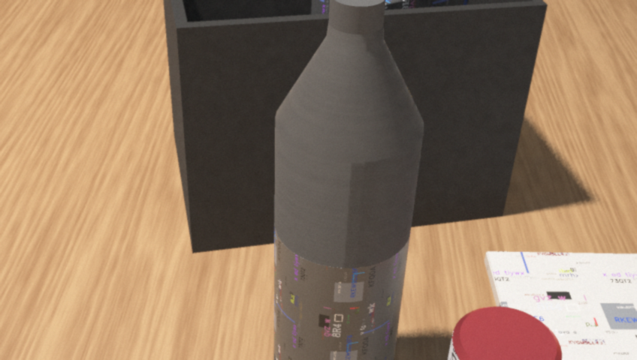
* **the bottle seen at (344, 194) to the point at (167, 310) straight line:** 0.27 m
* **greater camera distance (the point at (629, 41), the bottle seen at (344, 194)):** the point at (629, 41)
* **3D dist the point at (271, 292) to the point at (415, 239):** 0.15 m
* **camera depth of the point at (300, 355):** 0.55 m
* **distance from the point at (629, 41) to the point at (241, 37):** 0.71 m
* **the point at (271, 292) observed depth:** 0.69 m
